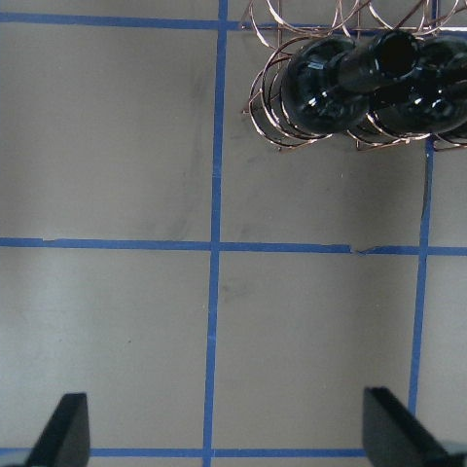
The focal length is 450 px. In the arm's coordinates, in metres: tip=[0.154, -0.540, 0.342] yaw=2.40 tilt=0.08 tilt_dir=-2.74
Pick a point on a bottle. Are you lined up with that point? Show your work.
Bottle: at (330, 78)
Where the gripper would land: (191, 278)
Error right in the image: about 0.093 m
Error up in the image: about 0.160 m
Image right, in the arm's axes = (cos(yaw), sin(yaw)) = (cos(2.40), sin(2.40)) = (-0.737, 0.675)
Image up, in the arm's axes = (-sin(yaw), cos(yaw)) = (-0.675, -0.737)
Move = error right * image right + error up * image up = 0.093 * (-0.737, 0.675) + 0.160 * (-0.675, -0.737) = (-0.177, -0.055) m
New position = tip + move = (0.154, -0.540) + (-0.177, -0.055) = (-0.023, -0.595) m
Distance to move = sqrt((-0.177)^2 + (-0.055)^2) = 0.185 m
Lined up (within 0.02 m)? 0.185 >= 0.02, so no
